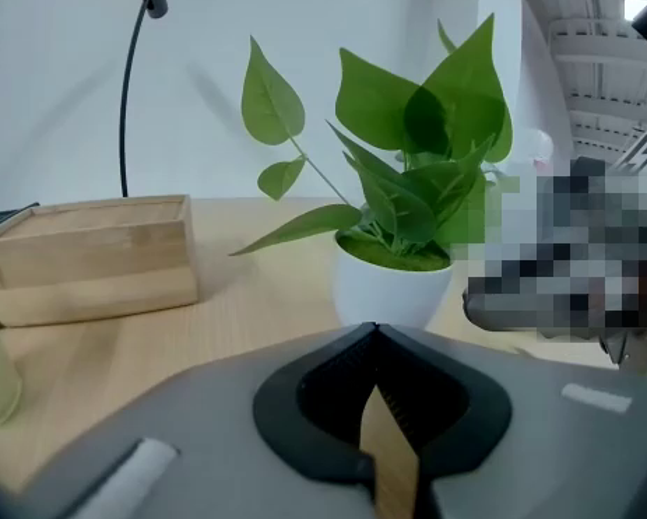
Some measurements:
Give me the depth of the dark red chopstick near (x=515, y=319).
dark red chopstick not visible
closest to cam between the potted plant near (x=393, y=290) and pixel (x=326, y=318)?
the potted plant near (x=393, y=290)
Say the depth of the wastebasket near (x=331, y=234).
not visible
